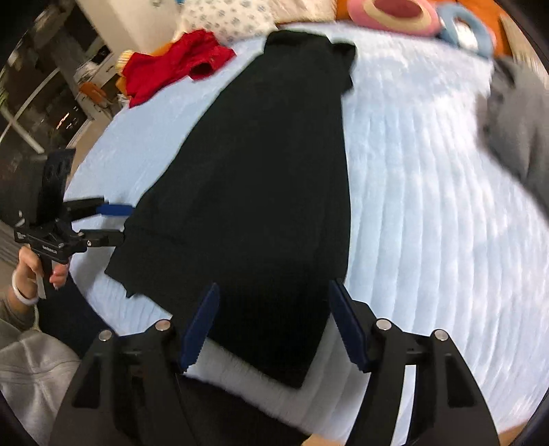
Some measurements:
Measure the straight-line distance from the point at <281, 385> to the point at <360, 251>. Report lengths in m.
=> Around 0.137 meters, point to point.
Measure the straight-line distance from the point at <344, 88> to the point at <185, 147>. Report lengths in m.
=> Around 0.259 meters, point to point.
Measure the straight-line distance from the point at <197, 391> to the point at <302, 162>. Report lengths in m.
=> Around 0.257 meters, point to point.
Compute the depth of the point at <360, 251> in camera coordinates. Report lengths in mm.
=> The point at <360, 251> sits about 175 millimeters away.
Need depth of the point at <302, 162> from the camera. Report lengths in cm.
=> Somewhere near 21.0 centimeters.
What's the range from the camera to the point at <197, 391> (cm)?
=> Depth: 15.2 centimeters.
